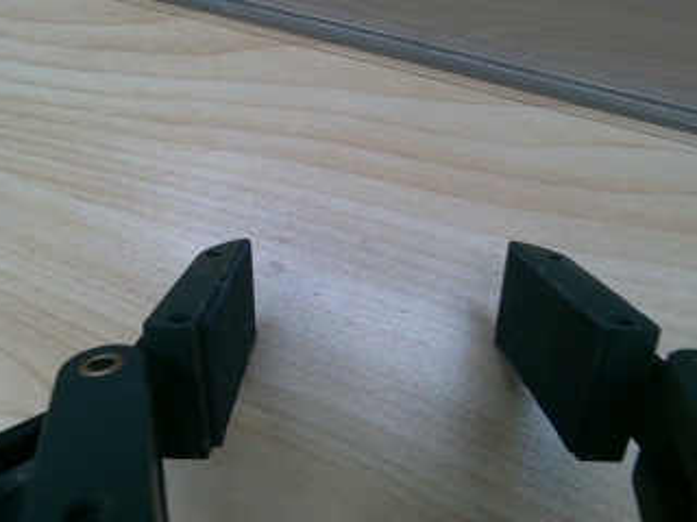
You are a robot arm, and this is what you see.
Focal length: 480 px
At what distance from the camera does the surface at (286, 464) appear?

Depth: 9.6 cm.

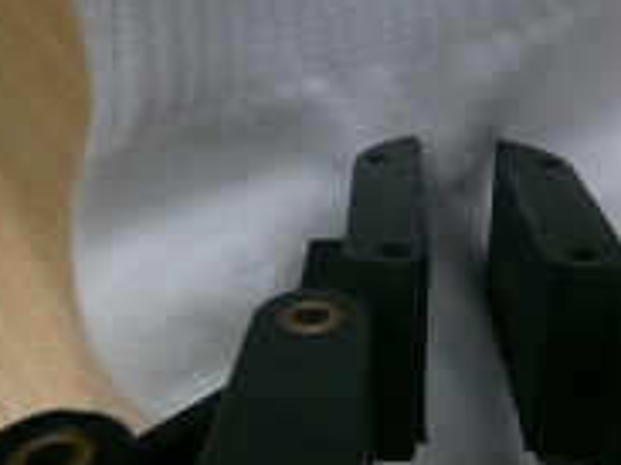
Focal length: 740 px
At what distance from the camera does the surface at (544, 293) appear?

Depth: 7.4 cm.

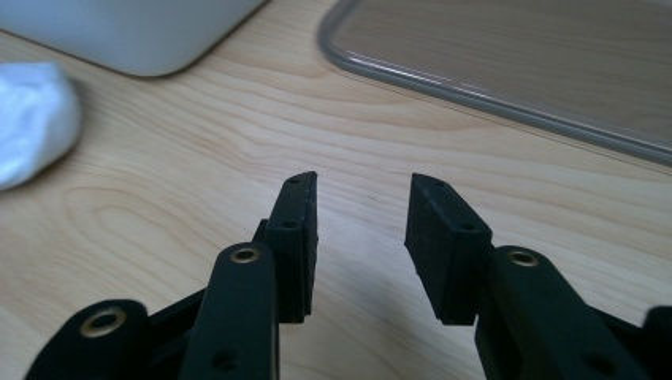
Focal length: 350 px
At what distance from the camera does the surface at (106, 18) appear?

Depth: 16.7 cm.

